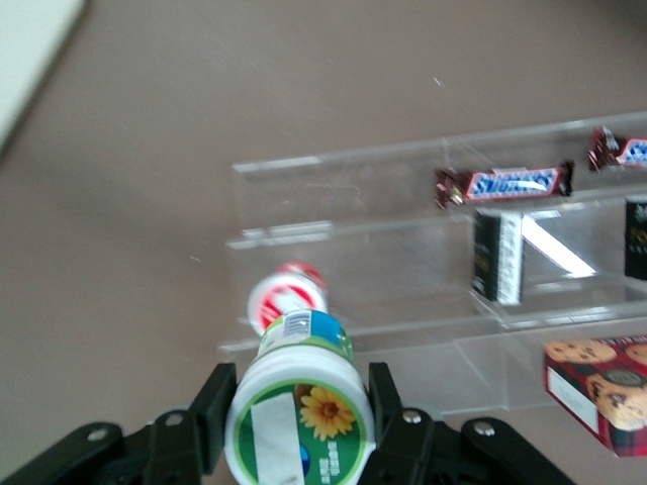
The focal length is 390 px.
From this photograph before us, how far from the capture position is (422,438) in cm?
9.5

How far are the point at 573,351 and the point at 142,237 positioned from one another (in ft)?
1.48

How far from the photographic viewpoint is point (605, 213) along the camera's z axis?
0.44 m

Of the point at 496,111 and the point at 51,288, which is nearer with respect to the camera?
the point at 496,111

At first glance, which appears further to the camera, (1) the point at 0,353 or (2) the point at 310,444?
(1) the point at 0,353

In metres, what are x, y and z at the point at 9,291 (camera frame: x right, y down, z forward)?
(-0.391, 0.060, 0.473)

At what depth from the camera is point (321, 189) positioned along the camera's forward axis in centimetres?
45.2

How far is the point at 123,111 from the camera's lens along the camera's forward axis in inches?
17.64

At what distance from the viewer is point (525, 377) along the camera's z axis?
0.32 meters

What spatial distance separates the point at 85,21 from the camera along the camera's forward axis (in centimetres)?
43.9

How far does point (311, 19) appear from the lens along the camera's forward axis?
434mm

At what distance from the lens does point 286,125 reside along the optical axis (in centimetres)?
44.6

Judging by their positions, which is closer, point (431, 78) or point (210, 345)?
point (431, 78)

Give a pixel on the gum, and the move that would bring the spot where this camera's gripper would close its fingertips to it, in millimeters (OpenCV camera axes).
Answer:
(300,416), offset (0, 8, -19)

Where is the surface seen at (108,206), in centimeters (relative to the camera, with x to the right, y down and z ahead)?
(-26.1, -4.3, 46.0)

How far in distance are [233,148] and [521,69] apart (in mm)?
338

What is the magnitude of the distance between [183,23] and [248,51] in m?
0.08

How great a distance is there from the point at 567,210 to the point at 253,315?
37.1 centimetres
